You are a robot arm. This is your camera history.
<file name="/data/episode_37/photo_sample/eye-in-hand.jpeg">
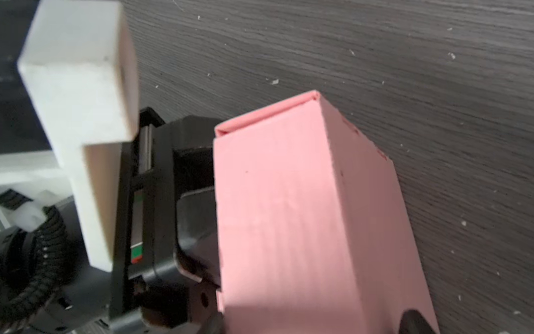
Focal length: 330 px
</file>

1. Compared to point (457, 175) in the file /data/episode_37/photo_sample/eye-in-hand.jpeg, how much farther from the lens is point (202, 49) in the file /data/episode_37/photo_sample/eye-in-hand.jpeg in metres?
About 0.136 metres
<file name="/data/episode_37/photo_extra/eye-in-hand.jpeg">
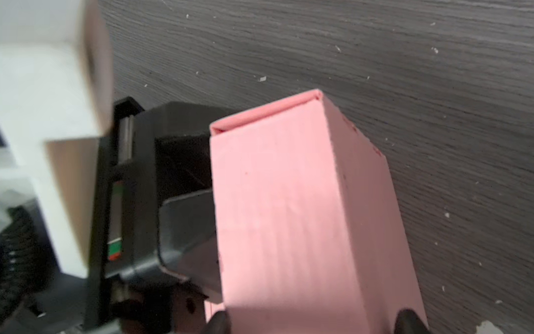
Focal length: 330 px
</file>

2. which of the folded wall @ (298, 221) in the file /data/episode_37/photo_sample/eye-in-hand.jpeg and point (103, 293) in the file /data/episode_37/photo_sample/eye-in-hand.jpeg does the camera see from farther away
Point (103, 293) in the file /data/episode_37/photo_sample/eye-in-hand.jpeg
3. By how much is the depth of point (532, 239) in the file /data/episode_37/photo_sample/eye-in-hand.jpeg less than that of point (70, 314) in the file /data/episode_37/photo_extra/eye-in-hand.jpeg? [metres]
0.026 metres
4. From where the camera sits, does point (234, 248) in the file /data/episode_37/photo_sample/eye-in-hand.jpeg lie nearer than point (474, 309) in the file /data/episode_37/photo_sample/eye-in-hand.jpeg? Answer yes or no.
Yes
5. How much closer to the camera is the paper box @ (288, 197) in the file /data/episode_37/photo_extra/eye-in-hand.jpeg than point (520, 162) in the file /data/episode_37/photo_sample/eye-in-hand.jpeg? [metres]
0.051 metres
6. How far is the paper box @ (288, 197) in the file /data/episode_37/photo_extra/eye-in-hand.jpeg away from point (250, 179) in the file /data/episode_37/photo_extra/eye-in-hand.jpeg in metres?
About 0.014 metres
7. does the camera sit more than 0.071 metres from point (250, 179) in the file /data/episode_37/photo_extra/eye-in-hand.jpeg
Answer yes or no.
Yes
